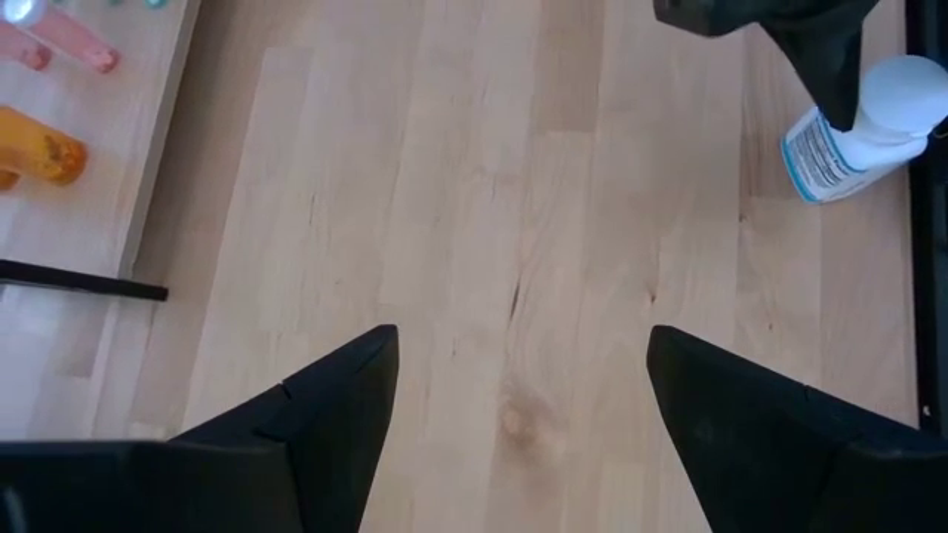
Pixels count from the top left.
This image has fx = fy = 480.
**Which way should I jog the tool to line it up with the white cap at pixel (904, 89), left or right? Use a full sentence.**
Relative to the gripper, the white cap at pixel (904, 89) is on the right.

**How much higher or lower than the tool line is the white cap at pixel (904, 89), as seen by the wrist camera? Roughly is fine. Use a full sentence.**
For the arm to point straight at the white cap at pixel (904, 89), its up/down shift in the gripper's own frame is 6 cm up.

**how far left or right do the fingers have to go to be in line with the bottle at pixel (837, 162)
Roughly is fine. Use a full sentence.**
The lateral shift required before the jaws line up with the bottle at pixel (837, 162) is 18 cm right.

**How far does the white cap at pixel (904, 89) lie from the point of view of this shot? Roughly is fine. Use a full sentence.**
The depth of the white cap at pixel (904, 89) is 22 cm.

